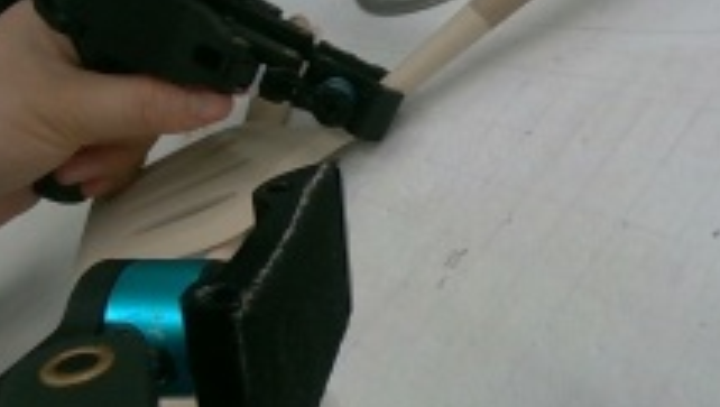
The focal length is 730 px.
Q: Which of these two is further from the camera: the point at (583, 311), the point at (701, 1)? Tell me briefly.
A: The point at (701, 1) is the farther one.
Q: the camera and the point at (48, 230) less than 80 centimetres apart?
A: Yes.
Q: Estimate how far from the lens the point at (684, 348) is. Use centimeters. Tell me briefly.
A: The depth is 16.7 centimetres.
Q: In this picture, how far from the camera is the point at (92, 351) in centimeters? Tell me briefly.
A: The camera is 7.2 centimetres from the point at (92, 351).
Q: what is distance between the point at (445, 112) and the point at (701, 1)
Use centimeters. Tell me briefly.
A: About 10.7 centimetres apart.
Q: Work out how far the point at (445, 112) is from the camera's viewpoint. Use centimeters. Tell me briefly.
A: 29.7 centimetres, roughly.
